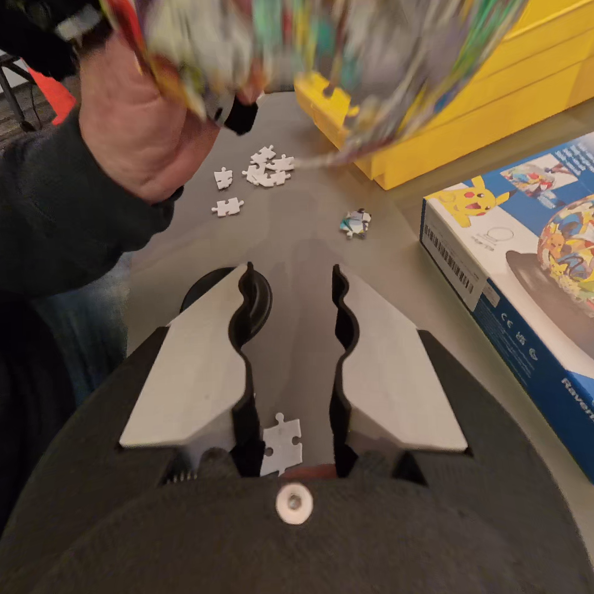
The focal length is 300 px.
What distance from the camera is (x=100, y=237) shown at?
22.3cm

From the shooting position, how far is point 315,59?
0.215ft

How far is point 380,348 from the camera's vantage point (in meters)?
0.086

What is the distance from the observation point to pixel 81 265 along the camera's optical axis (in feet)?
0.787

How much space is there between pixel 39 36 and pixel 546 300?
0.972ft

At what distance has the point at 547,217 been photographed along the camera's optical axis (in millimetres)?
194

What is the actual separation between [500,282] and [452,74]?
140 millimetres

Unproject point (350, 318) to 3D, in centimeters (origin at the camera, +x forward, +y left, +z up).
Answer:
(10.0, -1.8, -0.7)

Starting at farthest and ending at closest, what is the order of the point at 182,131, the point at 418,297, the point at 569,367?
1. the point at 418,297
2. the point at 182,131
3. the point at 569,367

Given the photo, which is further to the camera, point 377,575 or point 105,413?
point 105,413

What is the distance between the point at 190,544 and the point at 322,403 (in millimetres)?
175

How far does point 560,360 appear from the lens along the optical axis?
15.0cm

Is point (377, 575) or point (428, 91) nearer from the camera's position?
point (377, 575)

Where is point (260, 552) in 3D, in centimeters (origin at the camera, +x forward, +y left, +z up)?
(4.4, 0.5, -3.8)

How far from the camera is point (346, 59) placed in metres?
0.066

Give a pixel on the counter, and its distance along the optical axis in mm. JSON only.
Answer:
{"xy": [307, 216], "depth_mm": 319}

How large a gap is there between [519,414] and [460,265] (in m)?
0.098

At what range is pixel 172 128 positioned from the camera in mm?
169
